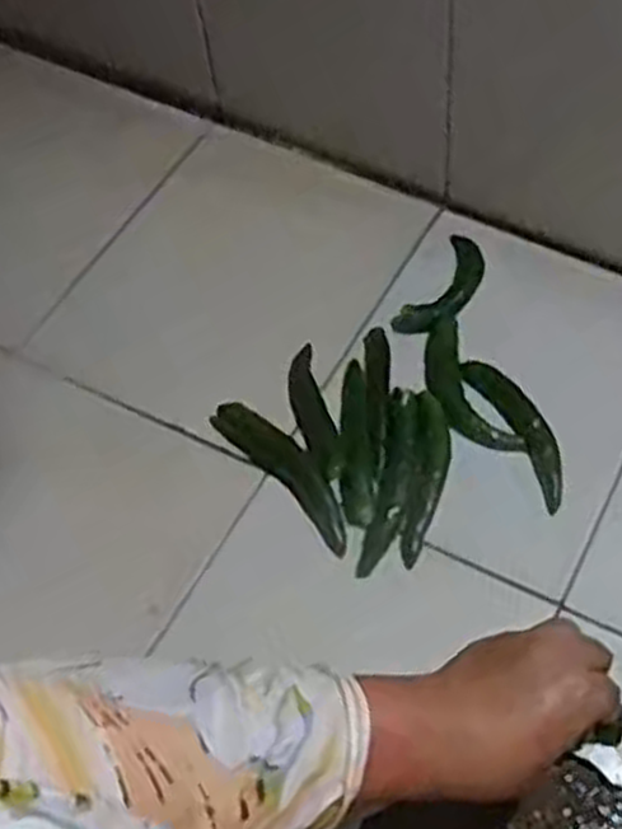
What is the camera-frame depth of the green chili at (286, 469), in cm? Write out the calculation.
Edges: (219, 405), (346, 539)
Actual size across the view ≈ 11.7 cm
Size in pixels = sqrt((346 - 219)^2 + (539 - 405)^2) = 185 px
Focal length ≈ 1010 px
Depth = focal length * actual size / size in pixels = 1010 * 11.7 / 185 = 63.9 cm
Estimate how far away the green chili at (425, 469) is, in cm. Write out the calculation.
Edges: (429, 392), (410, 569)
Actual size across the view ≈ 11.2 cm
Size in pixels = sqrt((429 - 410)^2 + (569 - 392)^2) = 178 px
Depth = focal length * actual size / size in pixels = 1010 * 11.2 / 178 = 63.6 cm
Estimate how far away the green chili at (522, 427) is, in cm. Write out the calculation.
Edges: (465, 361), (559, 508)
Actual size across the view ≈ 11.3 cm
Size in pixels = sqrt((559 - 465)^2 + (508 - 361)^2) = 174 px
Depth = focal length * actual size / size in pixels = 1010 * 11.3 / 174 = 65.6 cm
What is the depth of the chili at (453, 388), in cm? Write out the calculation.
Edges: (443, 319), (518, 452)
Actual size across the view ≈ 10.2 cm
Size in pixels = sqrt((518 - 443)^2 + (452 - 319)^2) = 153 px
Depth = focal length * actual size / size in pixels = 1010 * 10.2 / 153 = 67.3 cm
